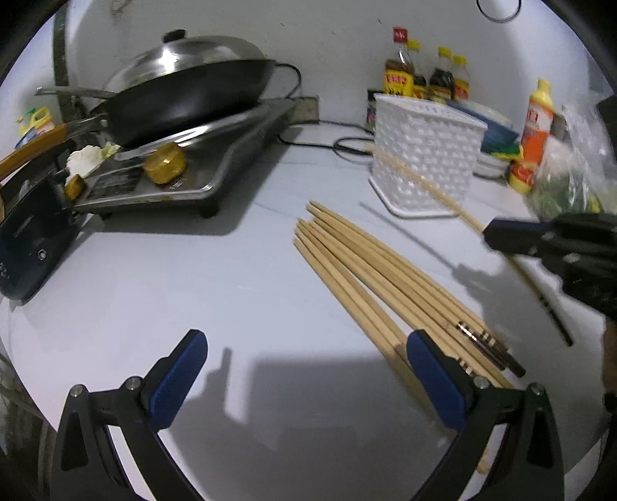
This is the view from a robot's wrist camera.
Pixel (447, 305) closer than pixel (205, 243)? Yes
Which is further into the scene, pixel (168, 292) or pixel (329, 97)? Pixel (329, 97)
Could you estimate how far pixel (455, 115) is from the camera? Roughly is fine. About 20 centimeters
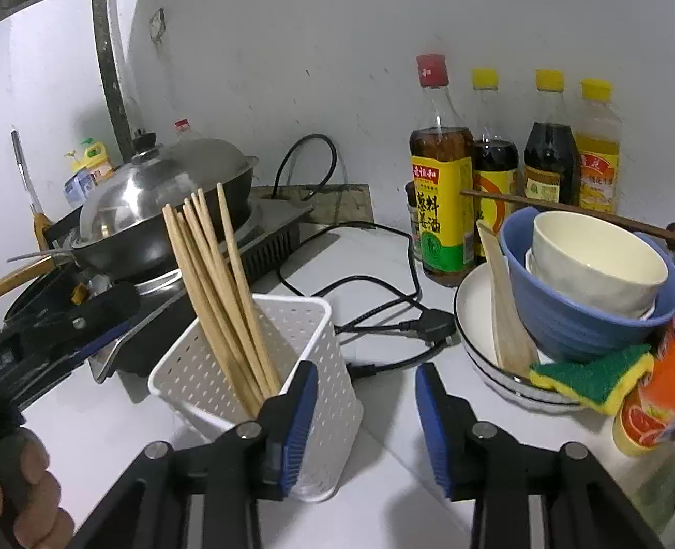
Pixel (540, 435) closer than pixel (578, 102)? Yes
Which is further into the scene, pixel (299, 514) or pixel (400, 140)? Pixel (400, 140)
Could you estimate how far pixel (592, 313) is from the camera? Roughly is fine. About 14 centimeters
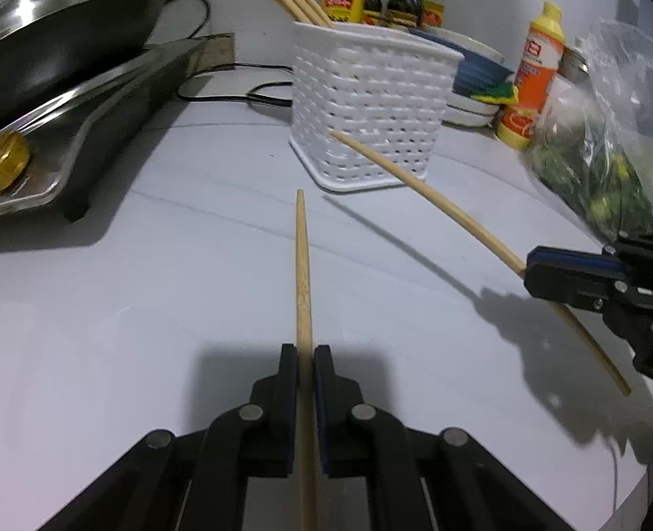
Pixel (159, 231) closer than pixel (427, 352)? No
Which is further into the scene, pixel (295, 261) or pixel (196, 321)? Pixel (295, 261)
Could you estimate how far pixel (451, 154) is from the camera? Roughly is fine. About 29 centimeters
